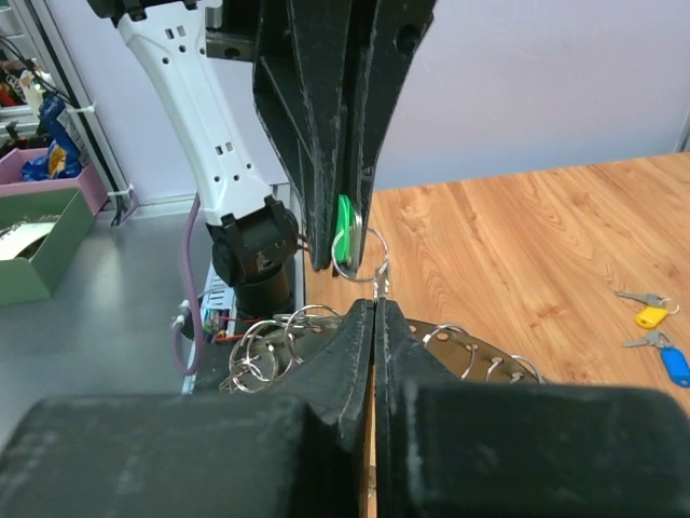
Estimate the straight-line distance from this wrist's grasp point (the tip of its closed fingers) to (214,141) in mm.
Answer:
337

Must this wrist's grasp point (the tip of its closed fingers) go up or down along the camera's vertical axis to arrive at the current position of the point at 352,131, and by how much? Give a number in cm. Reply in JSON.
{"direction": "up", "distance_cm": 5.8}

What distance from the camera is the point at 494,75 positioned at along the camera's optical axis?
72.0 centimetres

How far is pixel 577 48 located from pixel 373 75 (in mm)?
724

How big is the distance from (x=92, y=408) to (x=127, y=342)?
577 millimetres

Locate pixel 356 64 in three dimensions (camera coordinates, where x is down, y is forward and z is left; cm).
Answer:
(-5.9, 14.0, -0.4)

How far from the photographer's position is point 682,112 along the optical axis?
2.571ft

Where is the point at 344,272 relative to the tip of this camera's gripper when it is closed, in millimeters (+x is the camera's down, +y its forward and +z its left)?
(-13, 7, 4)

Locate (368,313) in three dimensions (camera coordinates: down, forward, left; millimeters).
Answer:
(15, 127, -7)

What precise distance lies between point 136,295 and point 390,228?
359 mm

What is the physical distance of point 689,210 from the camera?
64.5 cm

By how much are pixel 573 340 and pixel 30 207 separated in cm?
80.9

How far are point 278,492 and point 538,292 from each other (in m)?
0.574

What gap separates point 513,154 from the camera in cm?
80.7

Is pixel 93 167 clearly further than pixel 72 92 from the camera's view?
Yes

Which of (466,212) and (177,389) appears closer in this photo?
(177,389)

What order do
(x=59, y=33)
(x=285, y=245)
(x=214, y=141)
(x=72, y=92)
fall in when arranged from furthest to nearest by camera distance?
(x=72, y=92)
(x=59, y=33)
(x=285, y=245)
(x=214, y=141)

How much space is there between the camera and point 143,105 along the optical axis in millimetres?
713

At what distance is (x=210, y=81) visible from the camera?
42.9cm

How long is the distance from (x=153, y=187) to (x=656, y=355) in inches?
29.96

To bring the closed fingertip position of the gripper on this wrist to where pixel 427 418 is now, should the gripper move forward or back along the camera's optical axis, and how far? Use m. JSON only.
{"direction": "back", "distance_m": 0.117}

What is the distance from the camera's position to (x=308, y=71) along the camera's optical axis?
13.6 cm

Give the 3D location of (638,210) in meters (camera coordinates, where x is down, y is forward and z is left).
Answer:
(-0.072, 0.658, -0.439)

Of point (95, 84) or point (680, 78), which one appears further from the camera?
point (680, 78)

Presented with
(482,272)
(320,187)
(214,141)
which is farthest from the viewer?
(482,272)

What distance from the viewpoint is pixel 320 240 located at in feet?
0.526

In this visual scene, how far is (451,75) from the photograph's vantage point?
71.5 centimetres
